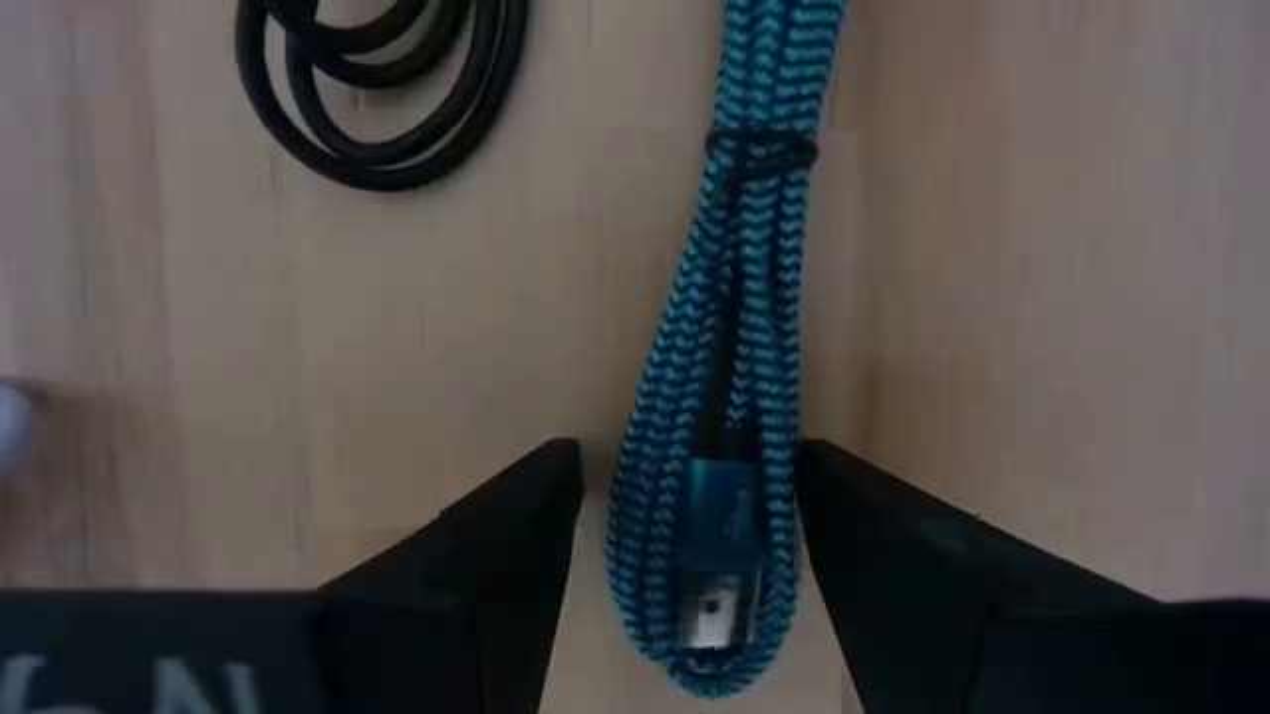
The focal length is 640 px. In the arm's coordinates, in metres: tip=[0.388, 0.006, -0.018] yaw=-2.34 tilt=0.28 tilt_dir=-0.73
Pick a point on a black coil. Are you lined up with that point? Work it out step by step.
Black coil: pixel (381, 90)
Going straight down, the gripper lands at: (698, 475)
Offset right in the image: about -0.048 m
Offset up in the image: about 0.061 m
Image right, in the arm's axes = (cos(yaw), sin(yaw)) = (cos(-2.34), sin(-2.34)) = (-0.696, -0.718)
Image up, in the arm's axes = (-sin(yaw), cos(yaw)) = (0.718, -0.696)
Move = offset right * image right + offset up * image up = -0.048 * (-0.696, -0.718) + 0.061 * (0.718, -0.696) = (0.077, -0.008) m
New position = tip + move = (0.388, 0.006) + (0.077, -0.008) = (0.465, -0.002) m
Length of the move = sqrt(0.077^2 + (-0.008)^2) = 0.077 m
Lined up (within 0.02 m)? 0.077 >= 0.02, so no
